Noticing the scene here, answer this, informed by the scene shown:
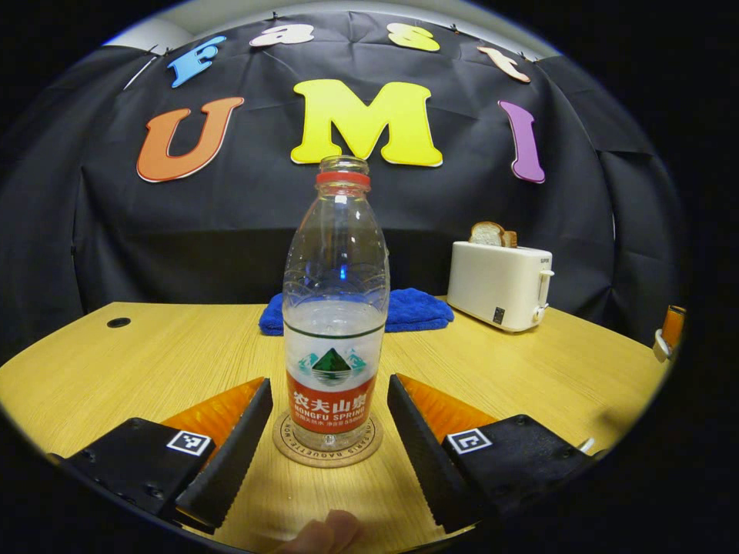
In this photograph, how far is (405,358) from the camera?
29.2 cm

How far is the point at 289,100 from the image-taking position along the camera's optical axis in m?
0.412

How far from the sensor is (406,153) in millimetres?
479

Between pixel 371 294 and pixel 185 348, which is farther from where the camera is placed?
pixel 185 348

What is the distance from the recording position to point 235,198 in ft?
1.380

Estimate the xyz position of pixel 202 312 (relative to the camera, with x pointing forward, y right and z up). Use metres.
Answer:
(0.391, -0.319, -0.079)

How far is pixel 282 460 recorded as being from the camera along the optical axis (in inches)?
4.71

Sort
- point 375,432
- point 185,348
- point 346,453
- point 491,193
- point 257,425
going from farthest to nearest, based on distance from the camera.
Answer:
point 491,193 > point 185,348 > point 375,432 > point 346,453 > point 257,425

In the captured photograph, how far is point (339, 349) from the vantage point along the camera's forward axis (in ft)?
0.357

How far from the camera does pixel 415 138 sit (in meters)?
0.477

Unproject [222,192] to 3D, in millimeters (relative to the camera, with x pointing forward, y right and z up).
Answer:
(413, -296, 202)

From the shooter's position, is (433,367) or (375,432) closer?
(375,432)

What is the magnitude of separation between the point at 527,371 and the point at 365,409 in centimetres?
23.4

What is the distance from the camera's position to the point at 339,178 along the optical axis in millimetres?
110

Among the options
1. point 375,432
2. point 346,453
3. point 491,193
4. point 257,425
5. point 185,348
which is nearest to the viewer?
point 257,425

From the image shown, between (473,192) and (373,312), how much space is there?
536mm

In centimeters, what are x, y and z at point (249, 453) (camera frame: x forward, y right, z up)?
(7.6, -5.2, -9.5)

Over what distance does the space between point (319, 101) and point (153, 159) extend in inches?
17.00

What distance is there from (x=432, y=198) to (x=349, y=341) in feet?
1.570

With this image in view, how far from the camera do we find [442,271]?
21.68 inches

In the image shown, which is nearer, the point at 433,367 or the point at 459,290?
the point at 433,367

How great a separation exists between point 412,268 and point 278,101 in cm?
55.1

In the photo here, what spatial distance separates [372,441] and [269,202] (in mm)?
471
